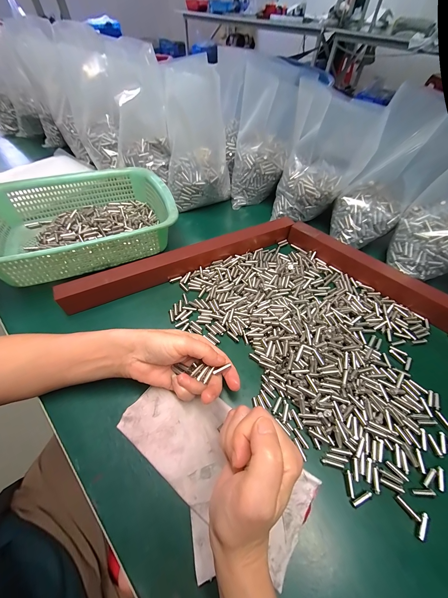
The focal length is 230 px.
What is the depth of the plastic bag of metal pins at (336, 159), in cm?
40.6
